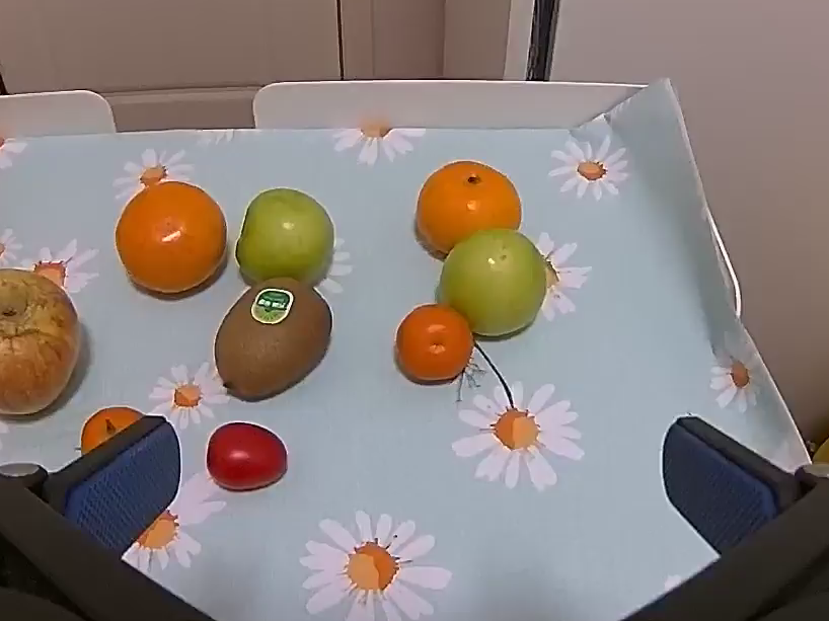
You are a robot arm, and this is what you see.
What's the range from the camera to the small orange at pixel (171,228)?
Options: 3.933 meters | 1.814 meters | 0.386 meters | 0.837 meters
0.386 meters
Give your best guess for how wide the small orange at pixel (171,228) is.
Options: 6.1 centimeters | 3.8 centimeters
6.1 centimeters
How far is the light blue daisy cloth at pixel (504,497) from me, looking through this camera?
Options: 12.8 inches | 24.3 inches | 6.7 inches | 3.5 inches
12.8 inches
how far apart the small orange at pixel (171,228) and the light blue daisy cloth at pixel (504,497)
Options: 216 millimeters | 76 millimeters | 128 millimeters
216 millimeters
